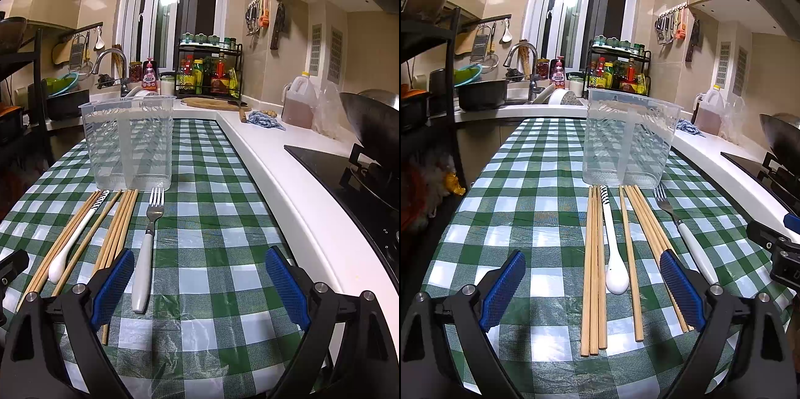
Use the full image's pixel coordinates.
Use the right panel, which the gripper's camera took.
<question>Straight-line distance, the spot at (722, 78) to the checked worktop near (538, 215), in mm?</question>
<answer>1069</answer>
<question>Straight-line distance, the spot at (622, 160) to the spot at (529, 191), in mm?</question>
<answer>153</answer>
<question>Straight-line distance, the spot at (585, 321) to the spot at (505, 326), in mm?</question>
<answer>67</answer>
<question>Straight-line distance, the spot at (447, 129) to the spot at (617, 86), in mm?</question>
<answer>993</answer>
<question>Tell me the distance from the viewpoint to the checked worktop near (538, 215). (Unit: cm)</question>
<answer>23.2</answer>
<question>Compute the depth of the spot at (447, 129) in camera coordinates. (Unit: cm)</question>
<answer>55.4</answer>
